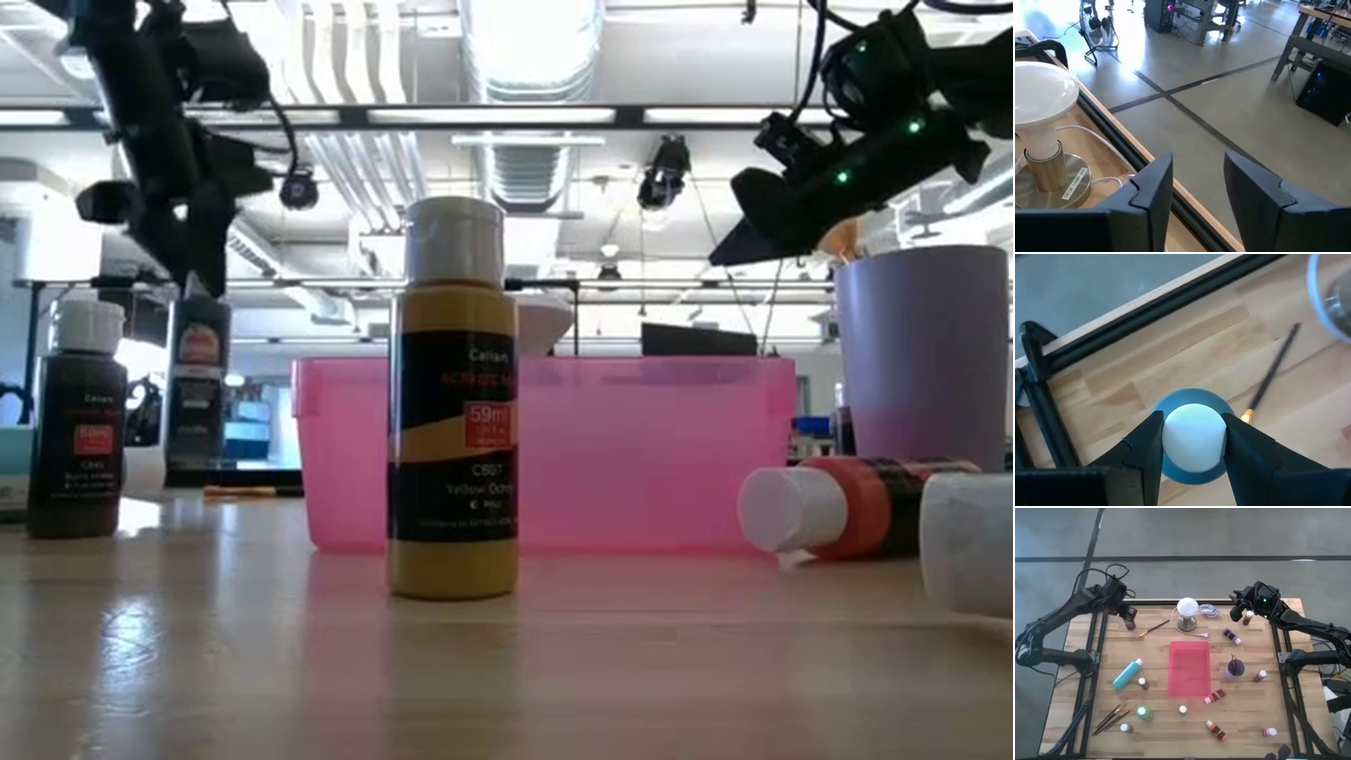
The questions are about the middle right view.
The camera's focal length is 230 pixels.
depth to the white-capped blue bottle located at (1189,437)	93 millimeters.
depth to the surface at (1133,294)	1192 millimeters.
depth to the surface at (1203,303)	303 millimeters.
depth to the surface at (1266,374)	289 millimeters.
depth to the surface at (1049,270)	1216 millimeters.
